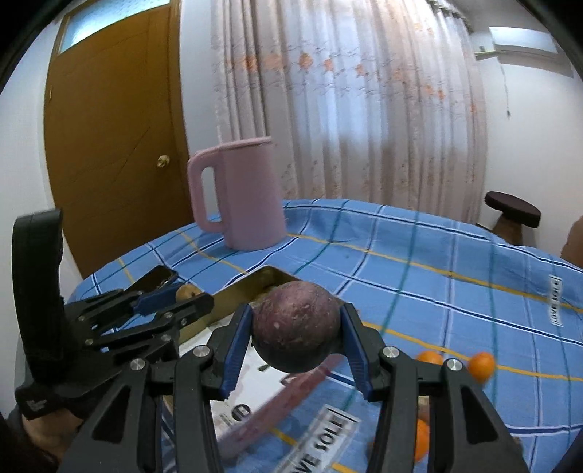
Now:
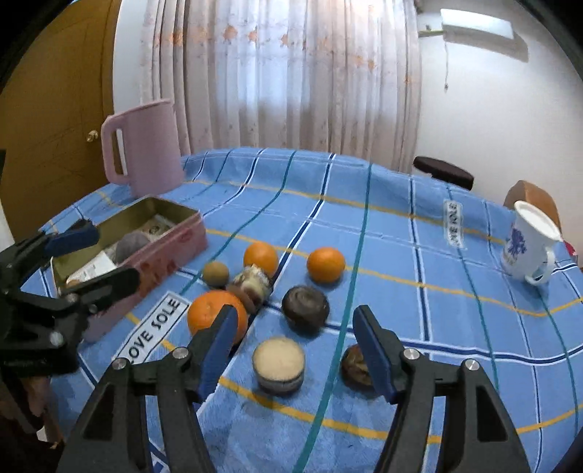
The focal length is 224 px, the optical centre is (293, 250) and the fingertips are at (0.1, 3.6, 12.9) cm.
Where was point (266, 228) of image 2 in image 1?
[413, 317]
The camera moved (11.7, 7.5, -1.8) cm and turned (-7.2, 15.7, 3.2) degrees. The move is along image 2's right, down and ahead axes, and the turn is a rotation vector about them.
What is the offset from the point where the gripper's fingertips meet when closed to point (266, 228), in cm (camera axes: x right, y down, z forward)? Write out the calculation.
Same point in image 1: (413, 317)
Lens distortion: too large to triangulate
Depth ~ 29.8 cm
Right of the camera = (x - centre x) * depth / focal length = (266 - 293) * 29.8 / 224 = -3.6 cm
Down from the camera = (y - centre y) * depth / focal length = (228 - 250) * 29.8 / 224 = -2.9 cm
From the fingertips = (right, down, depth) - fingertips = (-3.6, -2.9, 29.8) - (0.1, 3.6, 12.9) = (-3.7, -6.5, 16.9) cm
If I closed now, would that point be between the fingertips? no
